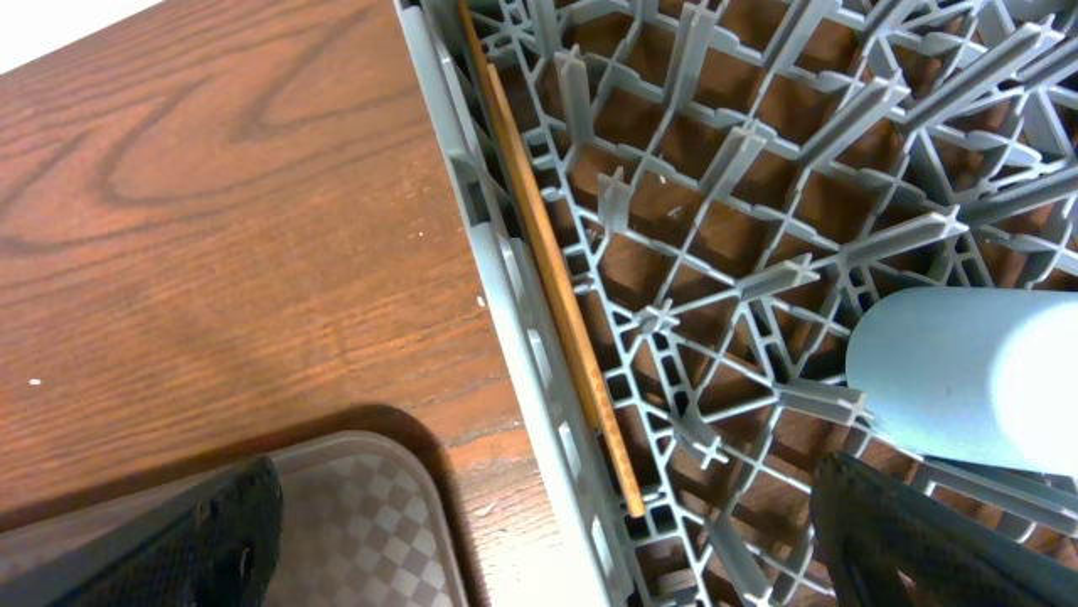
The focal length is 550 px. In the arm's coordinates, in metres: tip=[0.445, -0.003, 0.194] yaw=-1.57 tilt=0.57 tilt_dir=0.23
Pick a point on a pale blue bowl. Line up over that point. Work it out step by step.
Pale blue bowl: at (977, 380)
Going straight down, the gripper lands at: (582, 422)
Gap right in the image ≈ 0.132 m
Gap up in the image ≈ 0.020 m
Image right, in the arm's axes = (cos(yaw), sin(yaw)) = (cos(-1.57), sin(-1.57)) = (0.001, -1.000)
Image up, in the arm's axes = (-sin(yaw), cos(yaw)) = (1.000, 0.001)
Move = gap right × image right + gap up × image up = 0.132 × (0.001, -1.000) + 0.020 × (1.000, 0.001) = (0.020, -0.132) m
Target = tip + move = (0.445, -0.003) + (0.020, -0.132) = (0.465, -0.135) m
Distance to move = √(0.020² + (-0.132)²) = 0.134 m
Lined up before the move (within 0.02 m)? 0.134 ≥ 0.02, so no
